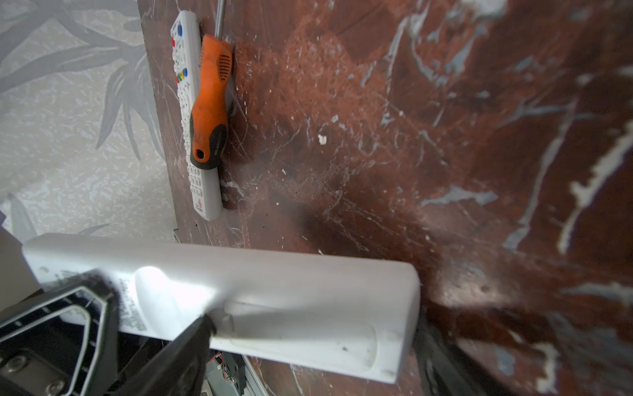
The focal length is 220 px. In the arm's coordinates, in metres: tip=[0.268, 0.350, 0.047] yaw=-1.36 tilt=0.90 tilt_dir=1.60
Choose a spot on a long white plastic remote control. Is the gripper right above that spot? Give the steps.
Long white plastic remote control: pixel (291, 284)
Going straight down, the gripper lands at: (306, 327)
Error right in the image ~ -0.001 m
Error up in the image ~ 0.022 m
Image right, in the arm's axes = (cos(yaw), sin(yaw)) = (cos(-1.36), sin(-1.36)) = (0.209, -0.978)
Image up, in the arm's axes = (-sin(yaw), cos(yaw)) = (0.978, 0.209)
Move = error right * image right + error up * image up = -0.001 * (0.209, -0.978) + 0.022 * (0.978, 0.209) = (0.021, 0.006) m
Target = tip + move = (0.268, 0.350) + (0.021, 0.006) = (0.289, 0.356) m
Length of the move = sqrt(0.021**2 + 0.006**2) = 0.022 m
Lined up (within 0.02 m)? 0.022 >= 0.02, so no
